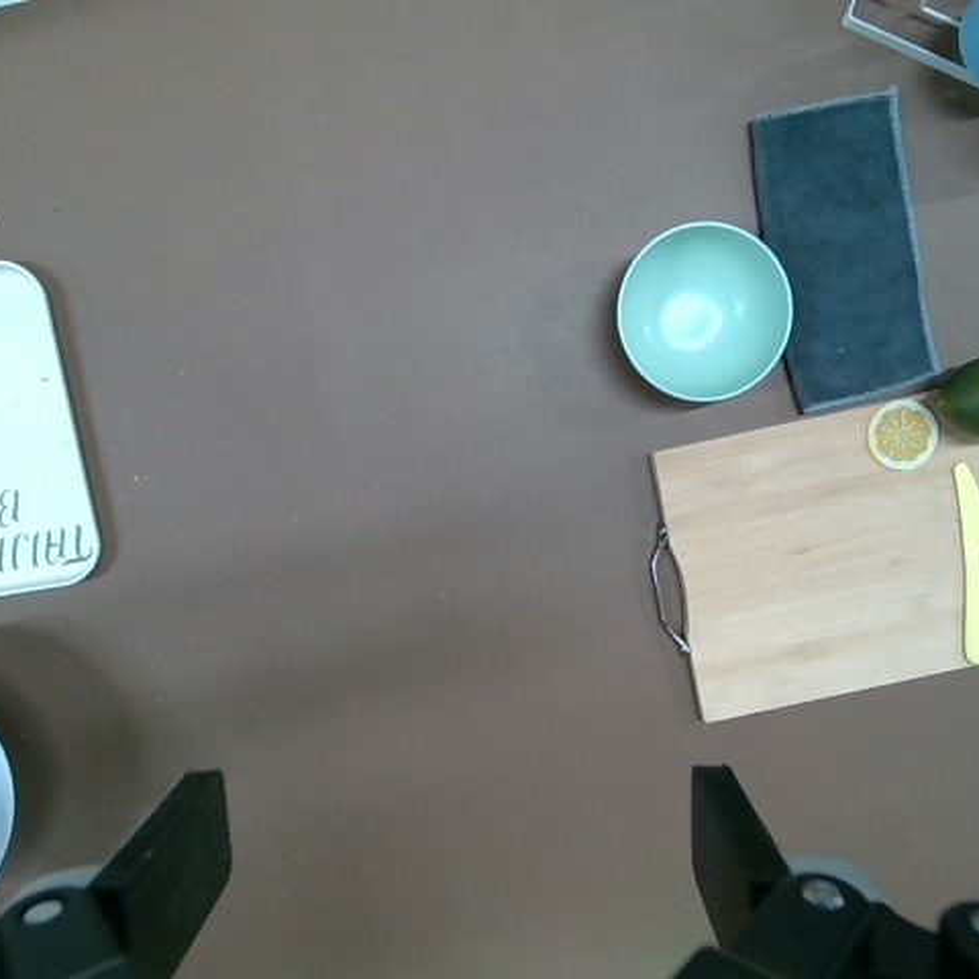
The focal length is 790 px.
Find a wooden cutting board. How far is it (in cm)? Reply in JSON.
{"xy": [820, 559], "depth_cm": 65.6}
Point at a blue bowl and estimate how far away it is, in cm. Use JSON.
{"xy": [706, 290], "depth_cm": 62.8}
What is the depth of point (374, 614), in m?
0.662
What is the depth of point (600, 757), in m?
0.679
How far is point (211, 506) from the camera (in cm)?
65.0
